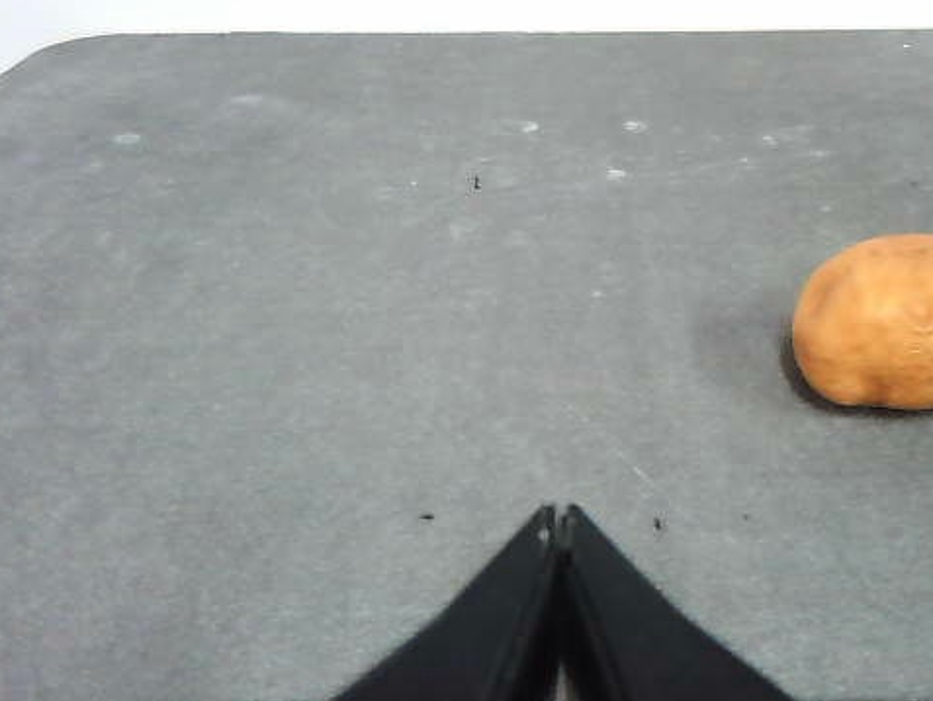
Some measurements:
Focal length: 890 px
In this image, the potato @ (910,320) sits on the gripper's right.
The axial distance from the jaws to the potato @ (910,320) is 159 mm.
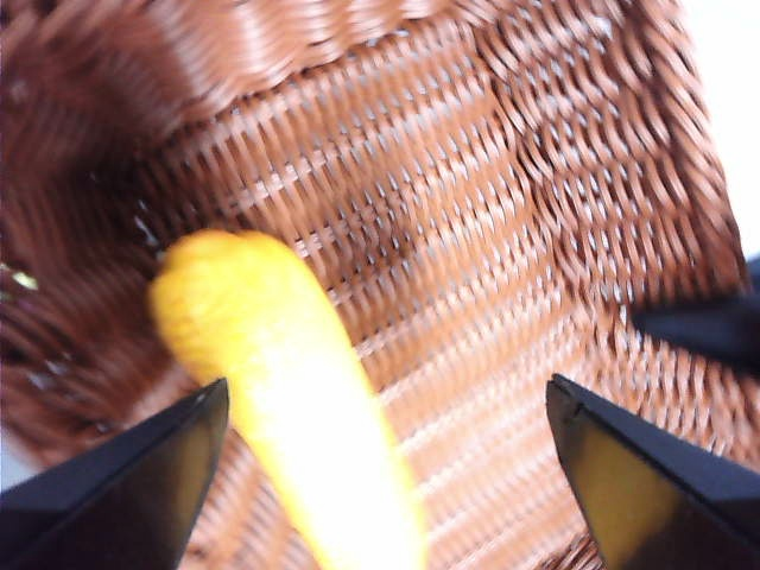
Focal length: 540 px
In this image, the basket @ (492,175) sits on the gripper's right.
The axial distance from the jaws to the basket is 94 mm.
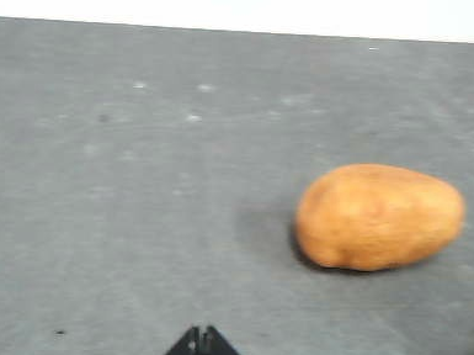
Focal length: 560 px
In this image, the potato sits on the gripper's right.
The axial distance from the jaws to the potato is 165 mm.
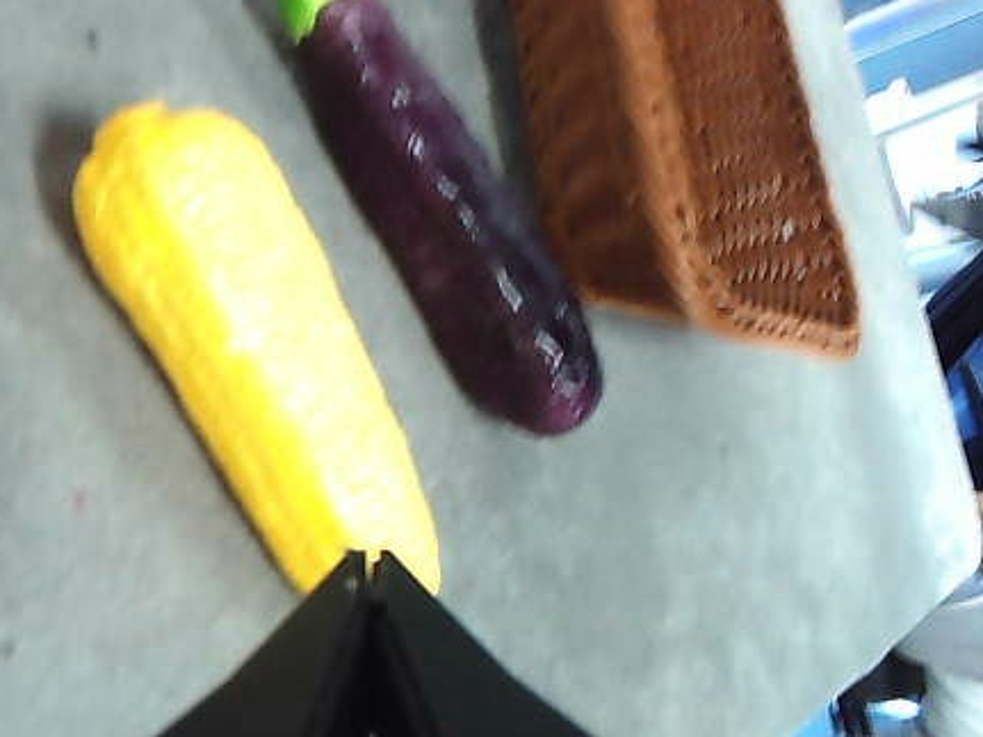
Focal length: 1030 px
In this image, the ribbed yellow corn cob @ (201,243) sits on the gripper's left.
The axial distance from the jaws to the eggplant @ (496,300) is 177 mm.
